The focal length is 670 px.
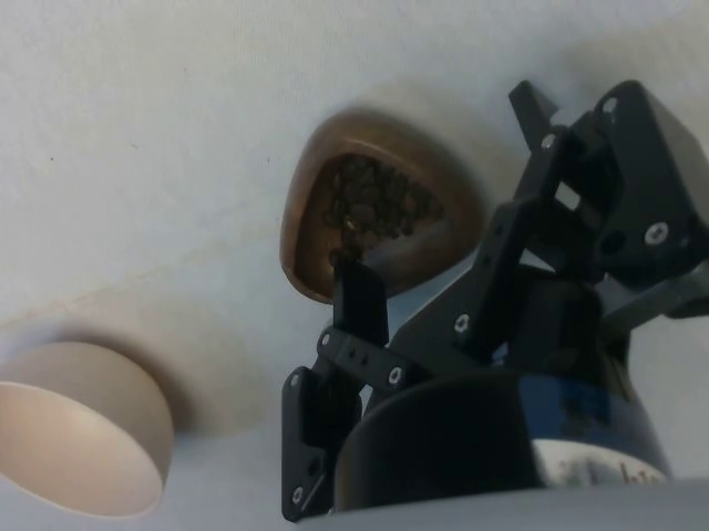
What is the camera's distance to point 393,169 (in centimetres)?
26.3

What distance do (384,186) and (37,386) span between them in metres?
0.196

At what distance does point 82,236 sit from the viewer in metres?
0.334

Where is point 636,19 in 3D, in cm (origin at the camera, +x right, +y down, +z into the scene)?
(8.9, -8.2, 21.6)

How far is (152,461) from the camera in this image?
34.6 cm

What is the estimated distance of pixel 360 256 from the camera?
11.71 inches

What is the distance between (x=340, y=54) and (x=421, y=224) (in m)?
0.075

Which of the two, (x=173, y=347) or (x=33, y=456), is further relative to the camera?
(x=33, y=456)

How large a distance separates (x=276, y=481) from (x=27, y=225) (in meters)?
0.220

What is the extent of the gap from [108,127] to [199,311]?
4.15 inches

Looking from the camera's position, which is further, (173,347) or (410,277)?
(173,347)

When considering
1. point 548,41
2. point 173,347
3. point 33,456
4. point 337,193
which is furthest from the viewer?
point 33,456

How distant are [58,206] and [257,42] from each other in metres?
0.140

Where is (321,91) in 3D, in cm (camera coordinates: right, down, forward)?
(-1.3, -7.1, 25.6)

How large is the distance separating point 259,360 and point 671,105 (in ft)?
0.766

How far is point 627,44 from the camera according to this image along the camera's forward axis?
8.72 inches

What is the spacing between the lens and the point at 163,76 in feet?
0.876

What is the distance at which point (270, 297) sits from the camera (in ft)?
1.092

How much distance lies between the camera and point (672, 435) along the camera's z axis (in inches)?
13.07

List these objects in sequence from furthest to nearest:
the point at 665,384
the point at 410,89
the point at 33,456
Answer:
the point at 33,456 > the point at 665,384 > the point at 410,89

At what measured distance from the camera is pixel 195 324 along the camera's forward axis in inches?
14.12

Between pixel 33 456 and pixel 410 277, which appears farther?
pixel 33 456

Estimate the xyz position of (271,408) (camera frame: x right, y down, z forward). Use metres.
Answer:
(-0.049, 0.076, 0.392)
